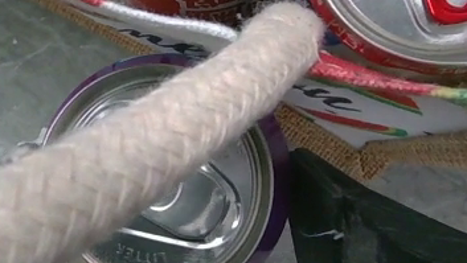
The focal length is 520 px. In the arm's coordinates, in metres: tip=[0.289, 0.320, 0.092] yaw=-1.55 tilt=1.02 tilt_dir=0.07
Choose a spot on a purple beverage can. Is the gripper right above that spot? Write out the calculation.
Purple beverage can: at (188, 237)
Spot straight below the gripper: (172, 152)
Offset right in the image ~ 0.008 m
Offset up in the image ~ -0.019 m
Image right, in the arm's axes = (cos(yaw), sin(yaw)) = (cos(-1.55), sin(-1.55)) = (0.021, -1.000)
Image up, in the arm's axes = (-sin(yaw), cos(yaw)) = (1.000, 0.021)
Move = offset right * image right + offset up * image up = 0.008 * (0.021, -1.000) + (-0.019) * (1.000, 0.021) = (-0.019, -0.008) m
Goal = tip + move = (0.289, 0.320) + (-0.019, -0.008) = (0.270, 0.312) m
Length of the move = sqrt((-0.019)**2 + (-0.008)**2) = 0.021 m
Lined up (within 0.02 m)? 0.021 >= 0.02, so no
